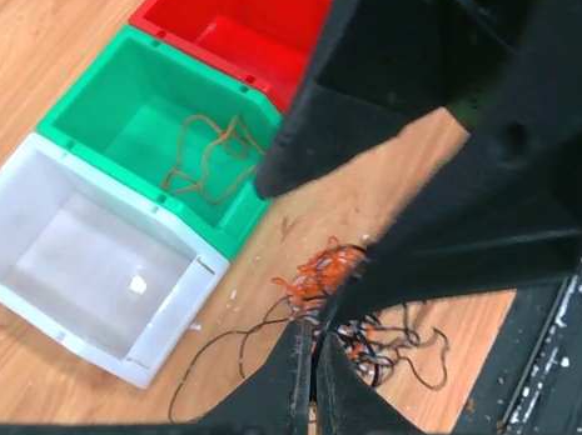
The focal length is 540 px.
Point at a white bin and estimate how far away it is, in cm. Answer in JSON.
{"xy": [61, 243], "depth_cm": 47.6}
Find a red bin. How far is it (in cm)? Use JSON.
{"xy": [238, 14], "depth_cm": 53.9}
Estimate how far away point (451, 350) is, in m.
0.45
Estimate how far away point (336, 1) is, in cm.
16.1
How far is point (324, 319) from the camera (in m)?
0.16
